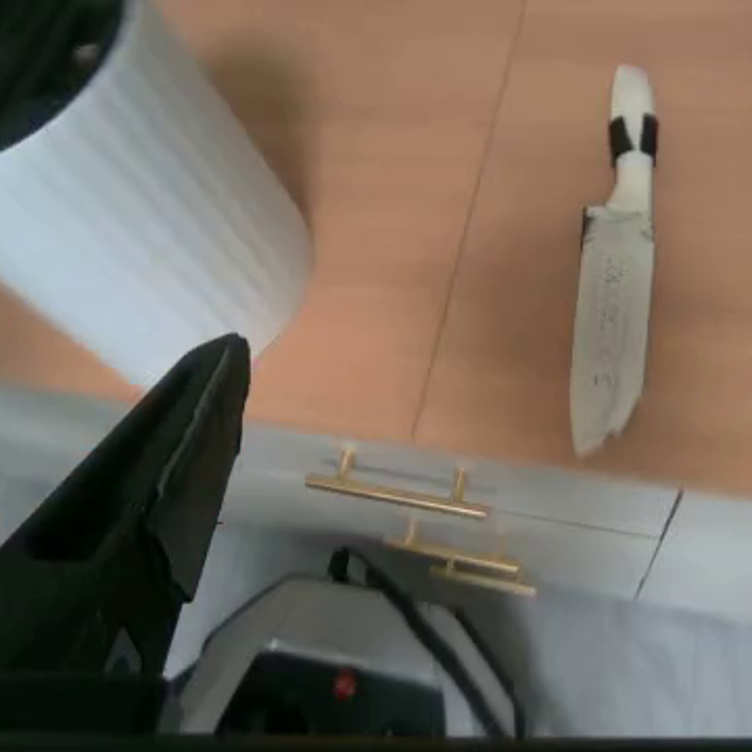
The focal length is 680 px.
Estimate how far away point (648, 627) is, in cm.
107.5
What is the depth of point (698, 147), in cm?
46.0
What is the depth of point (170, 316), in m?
0.364
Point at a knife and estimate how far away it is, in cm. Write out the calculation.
Pixel: (619, 228)
Edges: (581, 258), (652, 263)
Span in the image = √((652 − 581)² + (263 − 258)²) = 71 px
True span ≈ 4.4 cm
Distance from the camera = focal length × true span ÷ span in the image = 680 × 4.4 ÷ 71 = 42.1 cm
